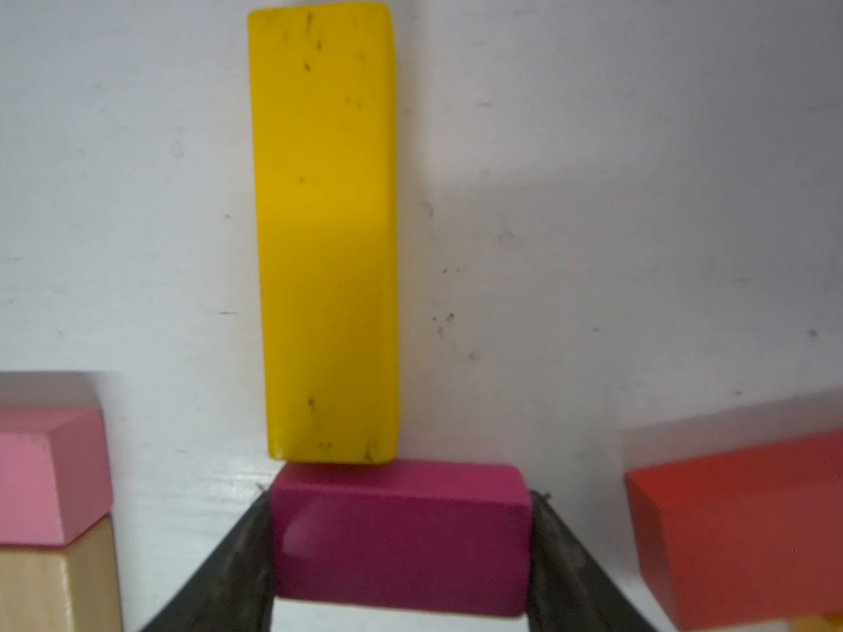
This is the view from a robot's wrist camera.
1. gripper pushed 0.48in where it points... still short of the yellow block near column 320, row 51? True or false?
True
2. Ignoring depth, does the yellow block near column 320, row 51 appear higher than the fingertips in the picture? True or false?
True.
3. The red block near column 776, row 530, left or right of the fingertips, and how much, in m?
Maybe 0.077m right.
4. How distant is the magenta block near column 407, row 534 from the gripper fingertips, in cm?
roughly 1.4cm
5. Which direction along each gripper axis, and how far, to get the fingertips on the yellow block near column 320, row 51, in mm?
The fingertips will meet the yellow block near column 320, row 51 after a gripper-frame move of 20mm left, 97mm up and 28mm forward.
